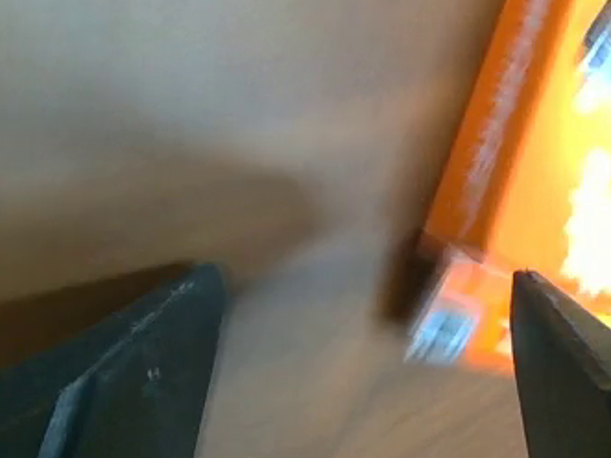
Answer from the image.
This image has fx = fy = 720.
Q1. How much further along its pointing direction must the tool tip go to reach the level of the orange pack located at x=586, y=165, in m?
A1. 0.047

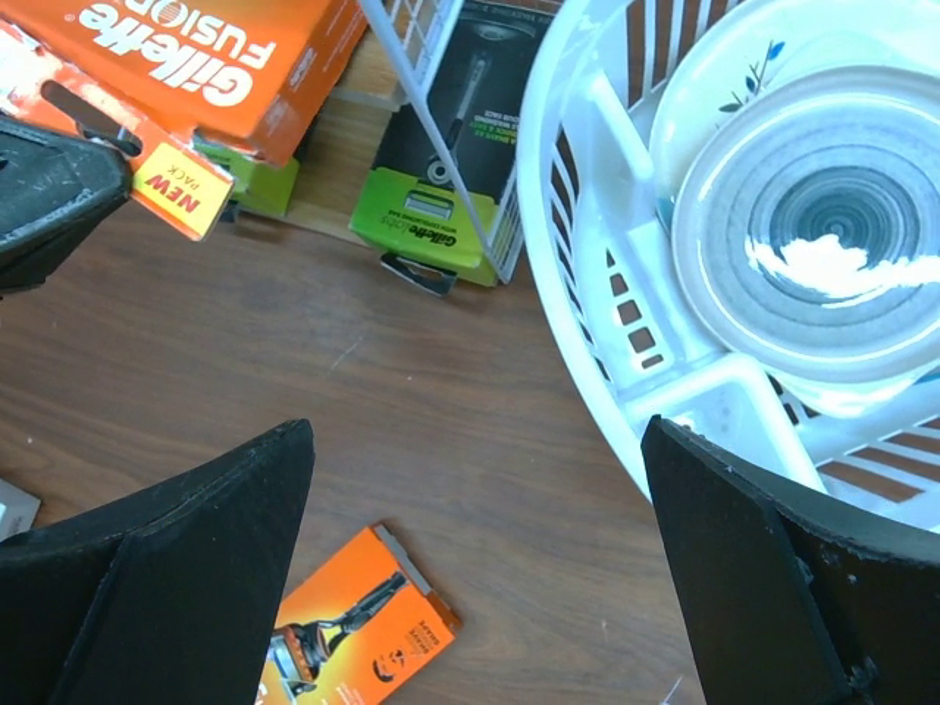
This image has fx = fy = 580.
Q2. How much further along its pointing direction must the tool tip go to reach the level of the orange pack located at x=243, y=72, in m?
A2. 0.087

